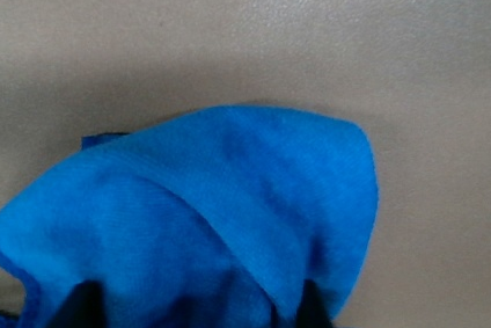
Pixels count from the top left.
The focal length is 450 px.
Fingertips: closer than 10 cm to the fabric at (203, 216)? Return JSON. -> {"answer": true}
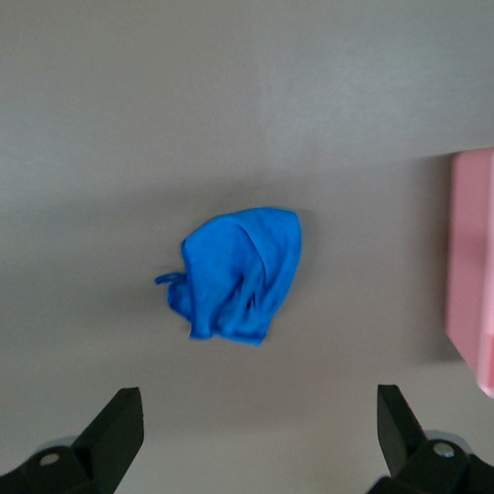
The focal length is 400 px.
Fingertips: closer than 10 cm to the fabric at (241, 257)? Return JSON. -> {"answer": false}
